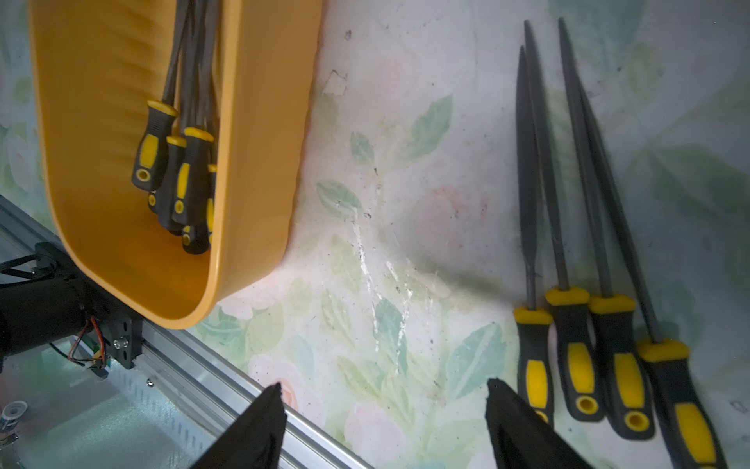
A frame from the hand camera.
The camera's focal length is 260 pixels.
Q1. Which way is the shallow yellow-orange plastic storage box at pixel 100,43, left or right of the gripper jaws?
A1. left

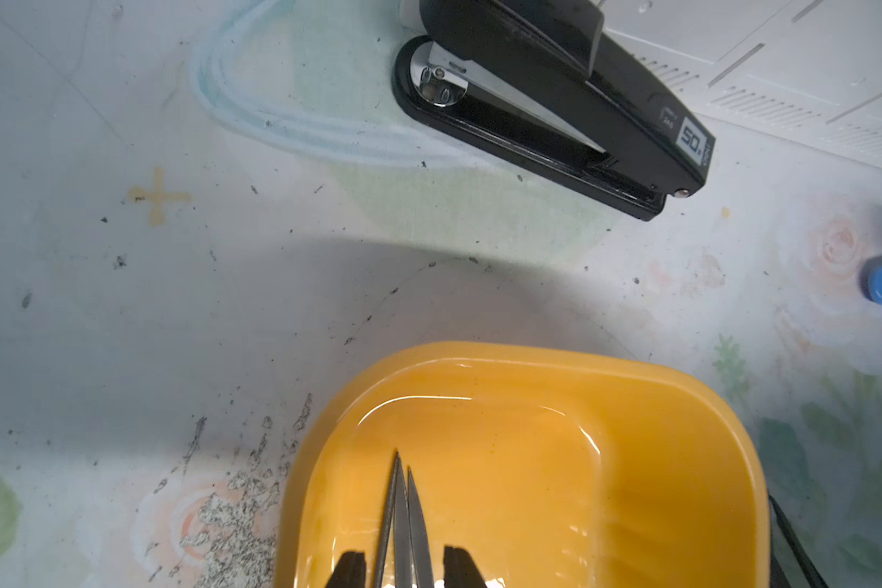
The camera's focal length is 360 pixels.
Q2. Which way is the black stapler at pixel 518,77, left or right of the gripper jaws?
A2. right

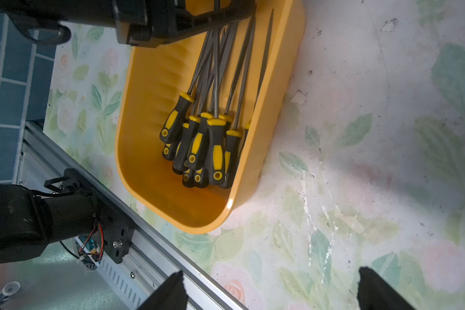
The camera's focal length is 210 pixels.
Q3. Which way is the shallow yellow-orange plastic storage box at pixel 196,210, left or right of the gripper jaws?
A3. left

